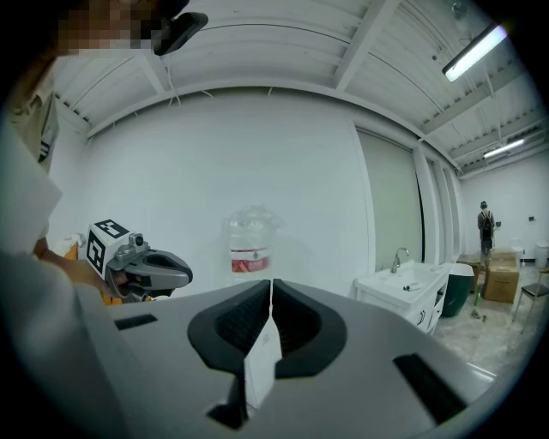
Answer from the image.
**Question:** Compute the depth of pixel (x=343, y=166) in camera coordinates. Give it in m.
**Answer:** It's 1.122 m away.

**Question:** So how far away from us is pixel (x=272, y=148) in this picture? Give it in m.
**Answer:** Somewhere near 1.049 m.

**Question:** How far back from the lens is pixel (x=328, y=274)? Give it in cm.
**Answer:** Depth: 96.8 cm.

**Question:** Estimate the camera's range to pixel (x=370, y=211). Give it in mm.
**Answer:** It's about 1100 mm away.

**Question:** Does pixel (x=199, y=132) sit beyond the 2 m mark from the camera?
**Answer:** no

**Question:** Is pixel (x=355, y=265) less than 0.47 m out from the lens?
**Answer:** no

